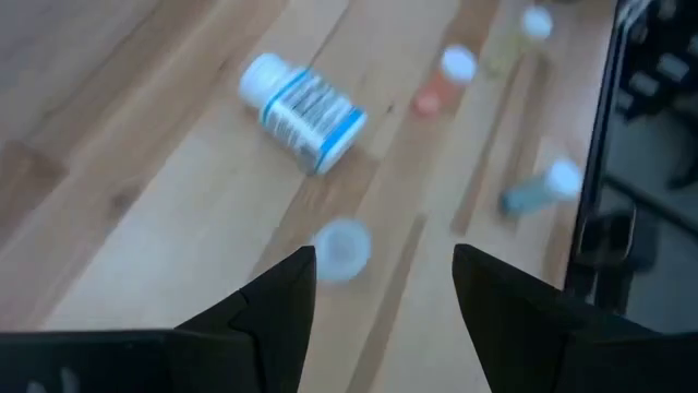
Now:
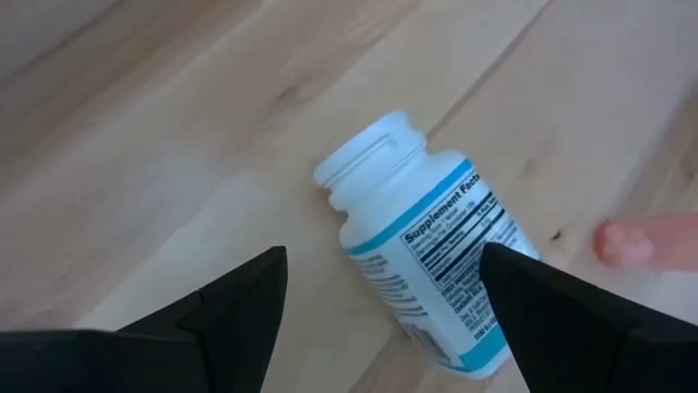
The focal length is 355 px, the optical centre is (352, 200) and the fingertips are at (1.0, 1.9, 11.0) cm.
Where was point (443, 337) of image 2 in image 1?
[310, 144]
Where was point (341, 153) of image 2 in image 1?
[247, 74]
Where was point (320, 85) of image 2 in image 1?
[239, 59]
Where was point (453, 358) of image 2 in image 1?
[317, 154]
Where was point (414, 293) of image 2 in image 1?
[296, 123]
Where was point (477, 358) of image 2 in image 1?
[332, 143]
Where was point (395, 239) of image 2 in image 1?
[280, 101]
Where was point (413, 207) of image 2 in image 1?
[287, 87]
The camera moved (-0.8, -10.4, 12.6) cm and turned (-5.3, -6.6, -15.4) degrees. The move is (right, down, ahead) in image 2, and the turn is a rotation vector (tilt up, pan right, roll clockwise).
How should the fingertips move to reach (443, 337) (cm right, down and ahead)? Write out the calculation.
Match in image 1: (310, 144)
Lens distortion: small
Corrected for the turn = (310, 144) rotated by (5.3, 6.6, 15.4) degrees = (371, 107)
Disparity in y = 107 - 337 = -230 px
Pixels from centre = 107 - 200 = -93 px
Depth = (focal length × move down - pixels from centre × move ahead) / disparity = (355 × (-10.4) - (-93) × 12.6) / (-230) = (-3692 - (-1171.8)) / (-230) = -2520.2 / (-230) = 11.0 cm
Right of the camera = (x - centre x) × depth / focal length = (443 - 352) × 11.0 / 355 = 2.8 cm
Down from the camera = (y - centre y) × depth / focal length = (337 - 200) × 11.0 / 355 = 4.2 cm
From the fingertips = (right, down, depth) - fingertips = (2.8, 4.2, 11.0) - (1.0, 1.9, 11.0) = (1.8, 2.3, 0.0) cm
Would closing now pinch that exact spot? no
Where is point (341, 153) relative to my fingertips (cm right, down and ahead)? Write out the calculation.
Match in image 1: (247, 74)
Lens distortion: small
Corrected for the turn = (247, 74) rotated by (5.3, 6.6, 15.4) degrees = (328, 20)
Disparity in y = 20 - 153 = -133 px
Pixels from centre = 20 - 200 = -180 px
Depth = (focal length × move down - pixels from centre × move ahead) / disparity = (355 × (-10.4) - (-180) × 12.6) / (-133) = (-3692 - (-2268)) / (-133) = -1424 / (-133) = 10.7 cm
Right of the camera = (x - centre x) × depth / focal length = (341 - 352) × 10.7 / 355 = -0.3 cm
Down from the camera = (y - centre y) × depth / focal length = (153 - 200) × 10.7 / 355 = -1.4 cm
From the fingertips = (right, down, depth) - fingertips = (-0.3, -1.4, 10.7) - (1.0, 1.9, 11.0) = (-1.3, -3.3, -0.3) cm
Would closing now pinch that exact spot? no
